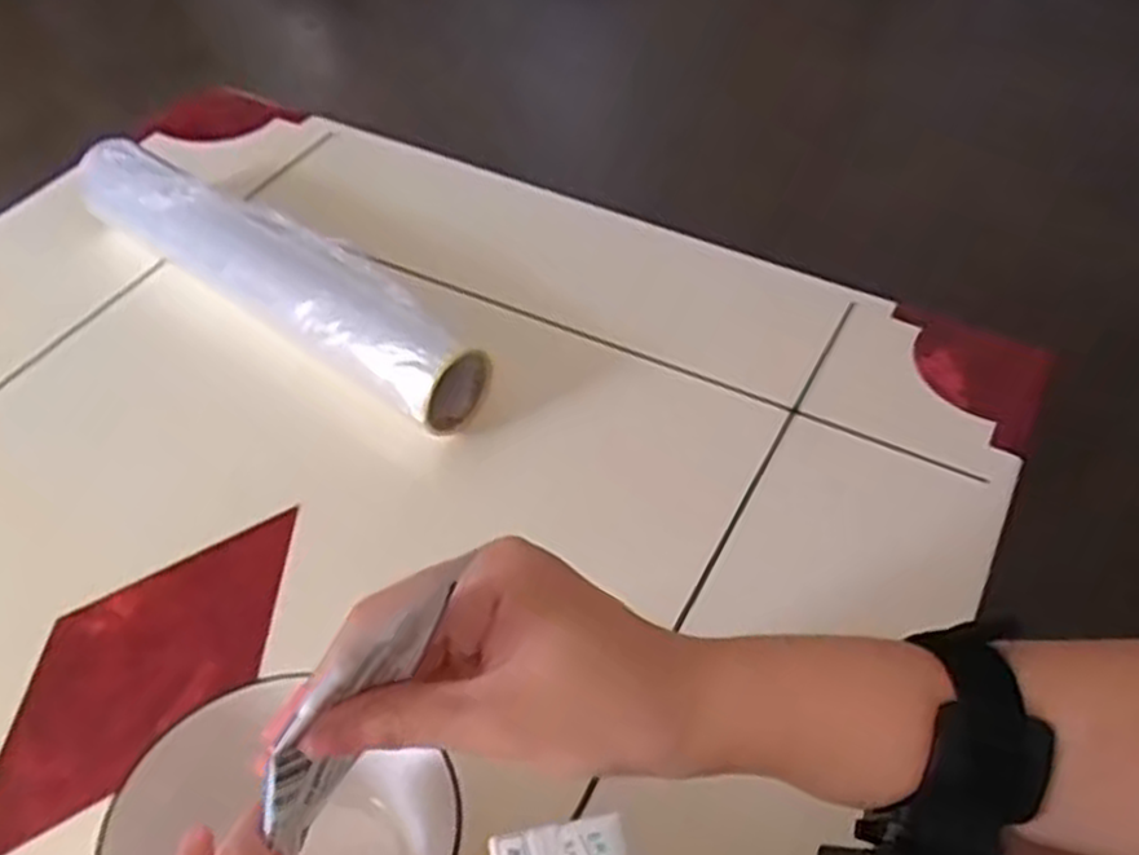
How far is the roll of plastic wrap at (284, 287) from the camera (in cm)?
54.7
